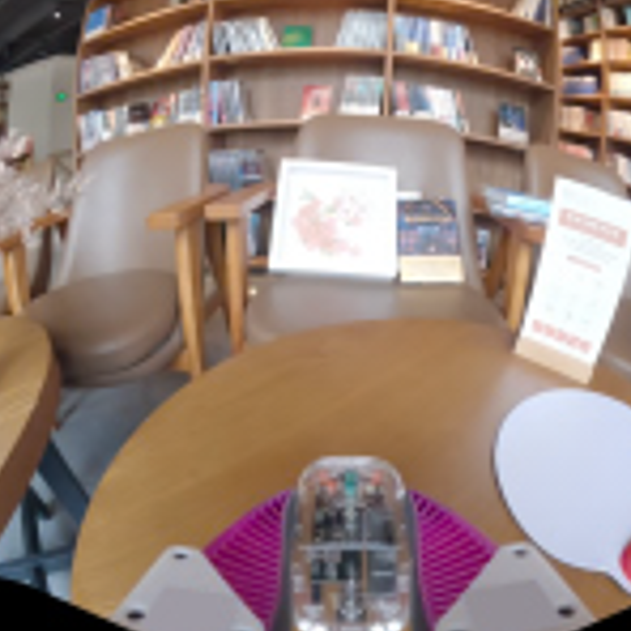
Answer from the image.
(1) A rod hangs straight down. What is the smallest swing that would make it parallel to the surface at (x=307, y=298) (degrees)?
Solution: 89°
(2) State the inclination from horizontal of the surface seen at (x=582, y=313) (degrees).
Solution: 89°
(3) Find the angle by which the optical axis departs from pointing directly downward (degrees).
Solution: 62°
